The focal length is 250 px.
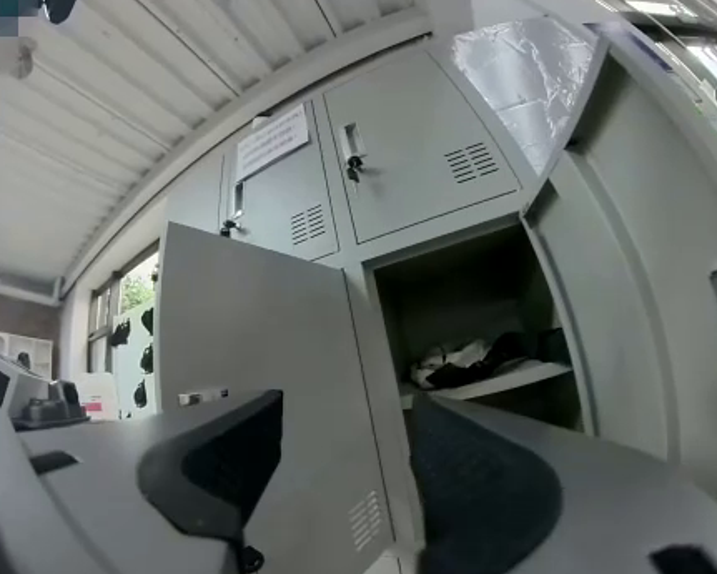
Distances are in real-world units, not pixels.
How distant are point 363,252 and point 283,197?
22.0 cm

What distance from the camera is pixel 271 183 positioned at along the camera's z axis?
1.616 feet

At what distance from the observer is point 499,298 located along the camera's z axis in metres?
0.639

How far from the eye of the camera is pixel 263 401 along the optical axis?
3.26 inches

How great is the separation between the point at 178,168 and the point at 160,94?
551mm

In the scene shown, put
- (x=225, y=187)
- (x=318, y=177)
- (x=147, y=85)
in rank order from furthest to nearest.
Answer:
1. (x=147, y=85)
2. (x=225, y=187)
3. (x=318, y=177)

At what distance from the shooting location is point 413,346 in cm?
70.3

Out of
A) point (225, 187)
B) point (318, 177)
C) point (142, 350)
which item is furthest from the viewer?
point (142, 350)

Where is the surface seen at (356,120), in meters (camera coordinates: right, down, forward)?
(-0.001, -0.334, 0.444)

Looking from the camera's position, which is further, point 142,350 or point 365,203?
point 142,350

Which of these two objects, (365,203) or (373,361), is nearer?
(373,361)

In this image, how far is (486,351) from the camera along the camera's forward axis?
423mm

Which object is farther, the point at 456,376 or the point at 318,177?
the point at 318,177

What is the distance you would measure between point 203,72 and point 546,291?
196.7 centimetres

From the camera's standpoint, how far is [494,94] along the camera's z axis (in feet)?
1.322

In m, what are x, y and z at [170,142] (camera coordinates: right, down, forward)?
(-1.441, -1.098, 1.458)

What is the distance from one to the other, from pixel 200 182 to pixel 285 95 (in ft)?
3.398

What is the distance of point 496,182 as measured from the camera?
33.1 cm

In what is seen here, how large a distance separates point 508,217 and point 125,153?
2.502m

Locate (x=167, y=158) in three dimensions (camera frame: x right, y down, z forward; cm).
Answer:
(-147.8, -97.7, 149.7)

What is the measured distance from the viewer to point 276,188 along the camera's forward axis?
1.589 ft

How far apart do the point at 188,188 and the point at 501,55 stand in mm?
920

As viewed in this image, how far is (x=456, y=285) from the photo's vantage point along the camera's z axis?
2.249 feet
